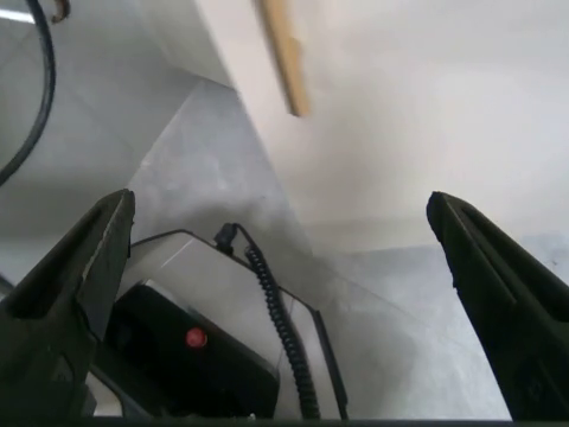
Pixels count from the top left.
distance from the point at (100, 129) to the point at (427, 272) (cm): 69.5
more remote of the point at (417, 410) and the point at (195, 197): point at (195, 197)
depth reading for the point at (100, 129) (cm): 77.3
